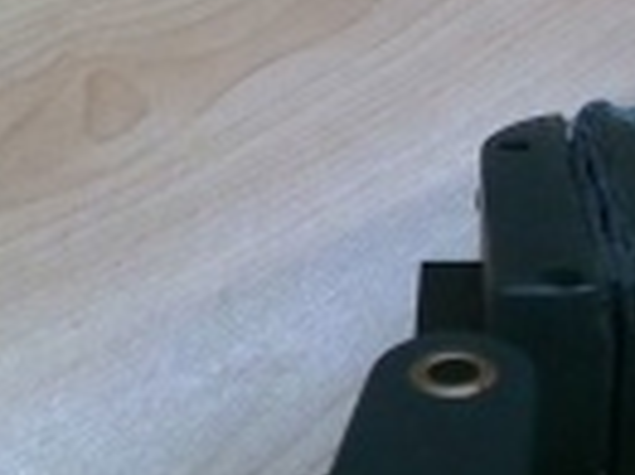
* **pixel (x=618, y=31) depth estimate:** 21 cm
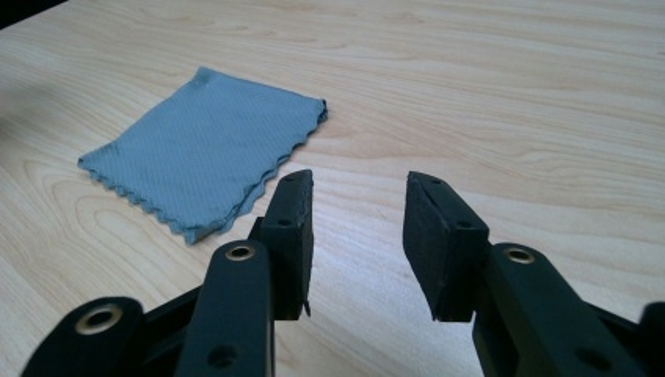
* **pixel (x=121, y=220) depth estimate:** 20 cm
